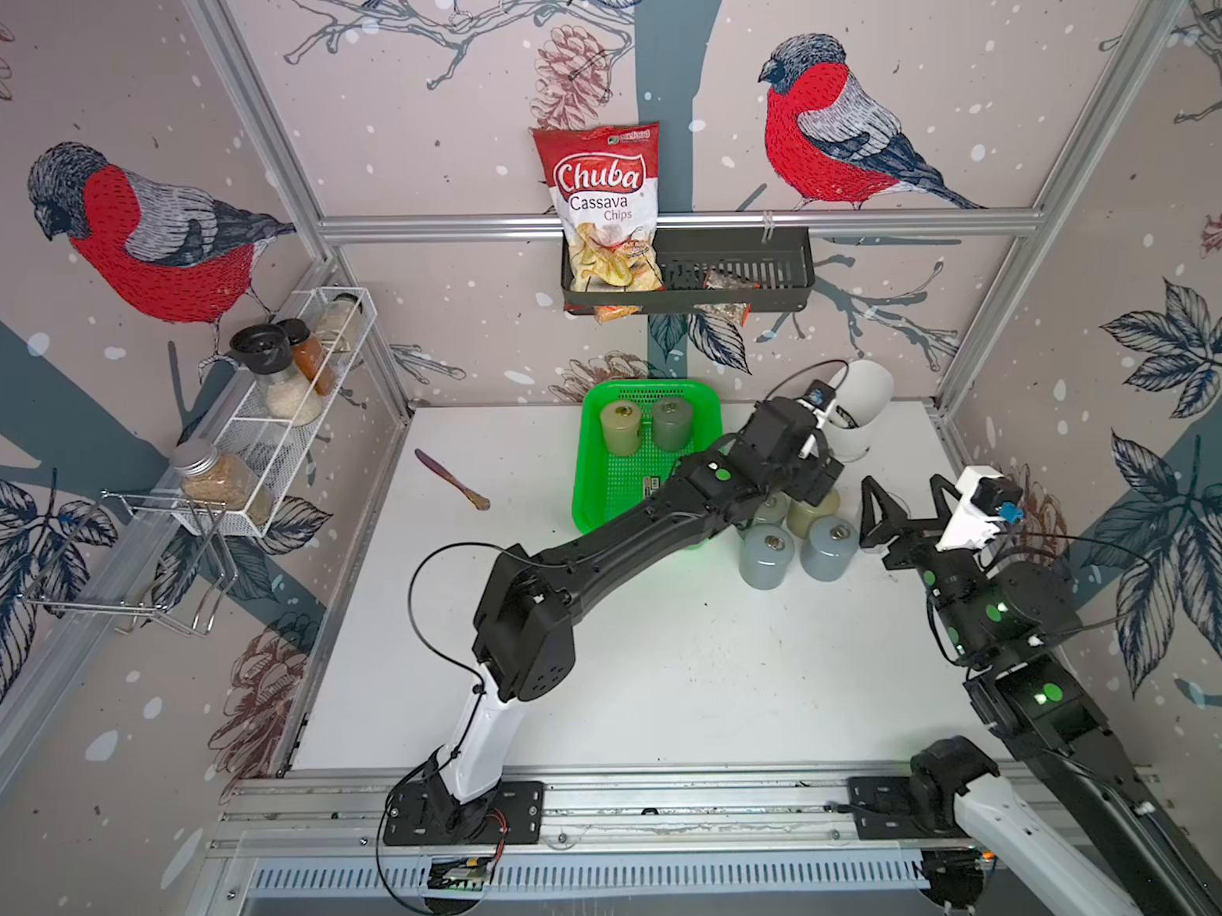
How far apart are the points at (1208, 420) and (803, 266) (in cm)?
56.0
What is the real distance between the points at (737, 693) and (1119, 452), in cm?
65.2
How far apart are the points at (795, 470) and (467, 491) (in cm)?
65.1
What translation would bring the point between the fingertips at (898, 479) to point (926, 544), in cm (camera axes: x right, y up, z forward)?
-1.2, -6.2, -9.0
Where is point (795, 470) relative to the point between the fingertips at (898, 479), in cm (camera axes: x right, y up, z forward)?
-11.0, 1.0, 4.3
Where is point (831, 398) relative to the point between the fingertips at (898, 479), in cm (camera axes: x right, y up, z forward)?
-7.0, 9.7, 2.7
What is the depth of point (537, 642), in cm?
47.9
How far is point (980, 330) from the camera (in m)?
1.11
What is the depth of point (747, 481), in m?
0.61
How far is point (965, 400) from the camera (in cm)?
121.8
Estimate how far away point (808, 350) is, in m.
1.20
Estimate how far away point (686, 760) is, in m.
0.79
